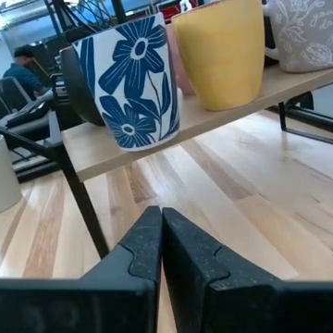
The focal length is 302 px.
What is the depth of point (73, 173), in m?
0.287
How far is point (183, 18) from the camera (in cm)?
29.3
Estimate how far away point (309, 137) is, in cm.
52.2
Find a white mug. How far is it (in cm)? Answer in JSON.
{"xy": [128, 83], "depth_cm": 25.8}
